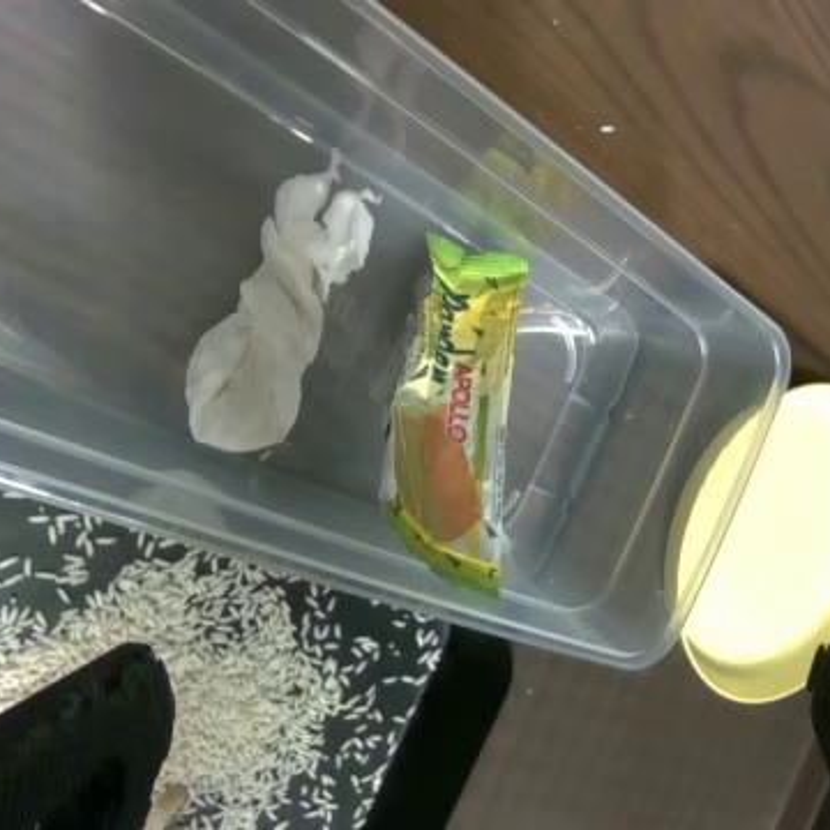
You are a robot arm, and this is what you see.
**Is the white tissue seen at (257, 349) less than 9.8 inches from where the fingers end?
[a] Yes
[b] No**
a

